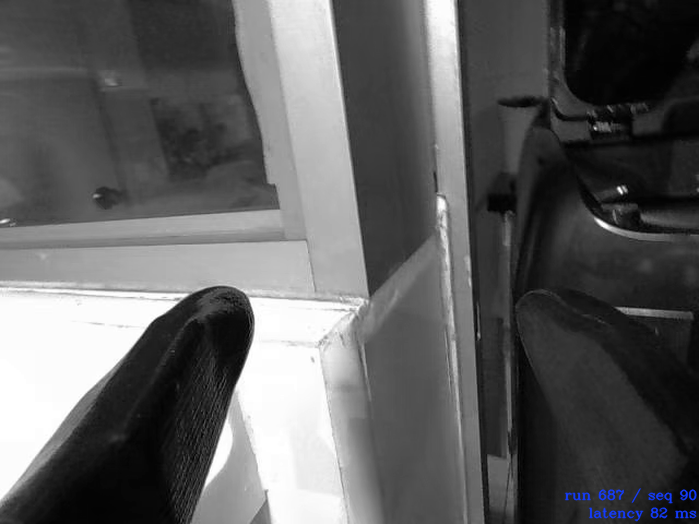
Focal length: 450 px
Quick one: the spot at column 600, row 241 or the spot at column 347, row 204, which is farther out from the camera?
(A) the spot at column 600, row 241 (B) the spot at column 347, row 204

(A)

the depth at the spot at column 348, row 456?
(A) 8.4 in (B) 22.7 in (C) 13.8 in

(A)

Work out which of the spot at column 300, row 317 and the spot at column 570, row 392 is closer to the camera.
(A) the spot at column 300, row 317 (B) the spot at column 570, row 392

(B)

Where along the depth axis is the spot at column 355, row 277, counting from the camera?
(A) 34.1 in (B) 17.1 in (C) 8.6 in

(C)

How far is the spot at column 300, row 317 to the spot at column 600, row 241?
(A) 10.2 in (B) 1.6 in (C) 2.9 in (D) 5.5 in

(A)

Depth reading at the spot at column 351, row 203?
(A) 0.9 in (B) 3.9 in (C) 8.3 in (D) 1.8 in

(C)

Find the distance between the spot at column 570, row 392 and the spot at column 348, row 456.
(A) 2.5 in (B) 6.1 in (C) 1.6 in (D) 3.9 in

(B)

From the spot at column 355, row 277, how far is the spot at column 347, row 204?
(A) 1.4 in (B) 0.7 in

(A)

